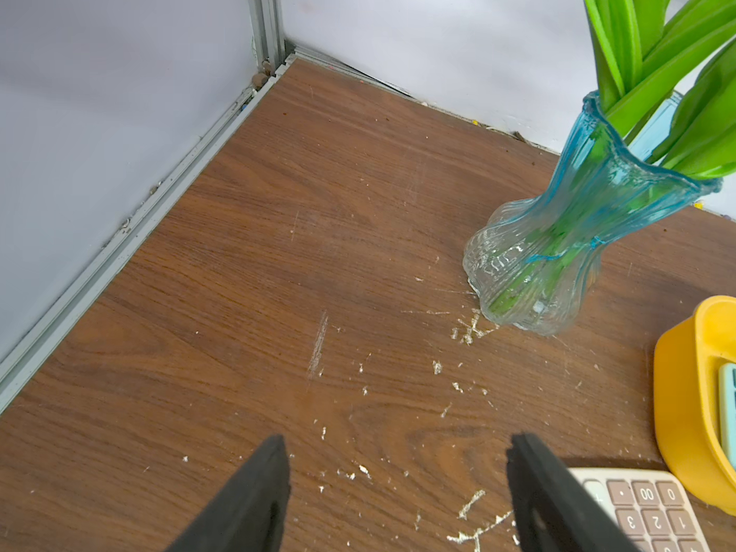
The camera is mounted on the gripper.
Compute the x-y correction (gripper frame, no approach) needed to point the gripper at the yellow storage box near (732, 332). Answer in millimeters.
Shift 321 millimeters to the right and 126 millimeters down.
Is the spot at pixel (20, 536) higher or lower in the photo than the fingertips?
The spot at pixel (20, 536) is lower in the photo.
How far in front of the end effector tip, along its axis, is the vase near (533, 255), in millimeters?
183 millimeters ahead.
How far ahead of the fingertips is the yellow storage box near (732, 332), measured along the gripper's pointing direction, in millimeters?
The yellow storage box: 204 millimeters.
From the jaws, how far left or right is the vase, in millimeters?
Approximately 109 millimeters to the right.
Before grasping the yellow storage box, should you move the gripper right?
yes
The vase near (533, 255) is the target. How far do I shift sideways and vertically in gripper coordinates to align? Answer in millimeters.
The sideways and vertical offset from the gripper's axis to the vase near (533, 255) is 109 millimeters to the right and 39 millimeters down.
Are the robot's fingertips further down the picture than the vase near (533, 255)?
Yes.
